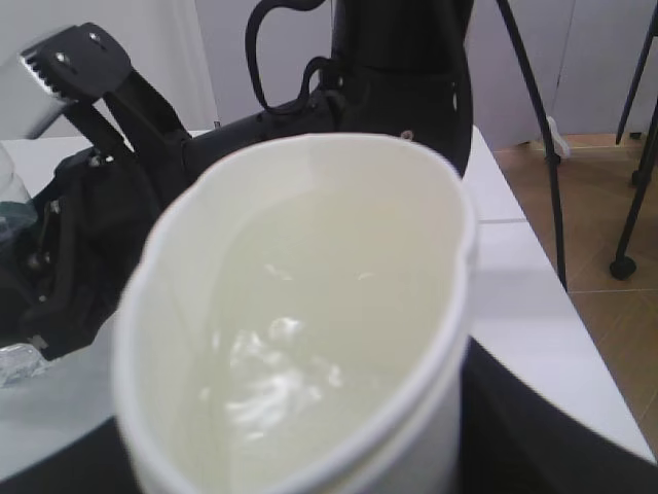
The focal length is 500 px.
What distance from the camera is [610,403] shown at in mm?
247

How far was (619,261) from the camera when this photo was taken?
1.323 m

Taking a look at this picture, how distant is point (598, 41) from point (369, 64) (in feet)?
5.686

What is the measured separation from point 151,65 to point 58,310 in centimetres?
108.1

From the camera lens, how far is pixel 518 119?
5.765 feet

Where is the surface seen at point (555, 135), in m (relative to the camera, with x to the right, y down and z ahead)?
(0.790, -0.331, 1.777)

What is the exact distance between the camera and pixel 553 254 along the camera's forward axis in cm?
139.3

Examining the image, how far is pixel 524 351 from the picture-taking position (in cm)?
27.5

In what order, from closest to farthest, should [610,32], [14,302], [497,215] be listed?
[14,302]
[497,215]
[610,32]

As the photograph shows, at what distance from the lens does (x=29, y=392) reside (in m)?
0.269

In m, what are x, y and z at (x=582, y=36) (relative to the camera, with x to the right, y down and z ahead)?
(0.806, -0.616, 1.624)

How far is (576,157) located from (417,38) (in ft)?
5.962

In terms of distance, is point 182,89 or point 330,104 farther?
point 182,89

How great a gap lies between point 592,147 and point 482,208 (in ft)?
5.645

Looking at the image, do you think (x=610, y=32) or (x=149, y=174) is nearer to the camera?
(x=149, y=174)

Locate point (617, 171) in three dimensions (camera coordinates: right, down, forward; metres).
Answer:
(0.979, -0.200, 1.734)

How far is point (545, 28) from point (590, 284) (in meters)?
0.817

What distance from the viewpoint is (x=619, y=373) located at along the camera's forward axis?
107.9 cm

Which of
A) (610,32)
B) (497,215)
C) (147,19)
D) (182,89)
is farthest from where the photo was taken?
(610,32)

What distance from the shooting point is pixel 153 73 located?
3.852 ft

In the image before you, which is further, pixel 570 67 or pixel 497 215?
pixel 570 67

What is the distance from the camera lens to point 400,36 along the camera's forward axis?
8.49 inches

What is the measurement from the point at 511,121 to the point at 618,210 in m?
0.450
